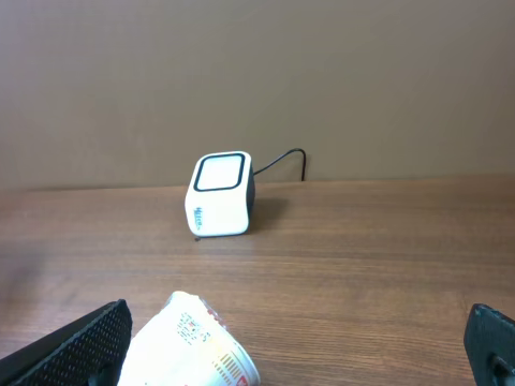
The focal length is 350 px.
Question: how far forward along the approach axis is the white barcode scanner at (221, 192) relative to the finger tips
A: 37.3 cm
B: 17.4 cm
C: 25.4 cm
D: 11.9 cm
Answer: A: 37.3 cm

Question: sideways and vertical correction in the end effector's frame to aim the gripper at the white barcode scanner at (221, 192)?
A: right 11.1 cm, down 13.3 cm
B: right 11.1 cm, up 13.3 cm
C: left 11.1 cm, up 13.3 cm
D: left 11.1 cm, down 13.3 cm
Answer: D: left 11.1 cm, down 13.3 cm

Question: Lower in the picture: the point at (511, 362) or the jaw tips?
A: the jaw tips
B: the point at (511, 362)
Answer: B: the point at (511, 362)

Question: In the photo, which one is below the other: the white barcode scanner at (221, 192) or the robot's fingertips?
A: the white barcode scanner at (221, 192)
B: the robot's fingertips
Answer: B: the robot's fingertips

